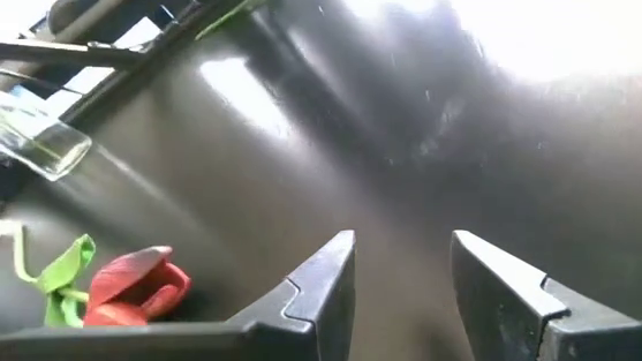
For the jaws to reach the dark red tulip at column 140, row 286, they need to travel twelve centimetres to the left, five centimetres down and five centimetres forward.
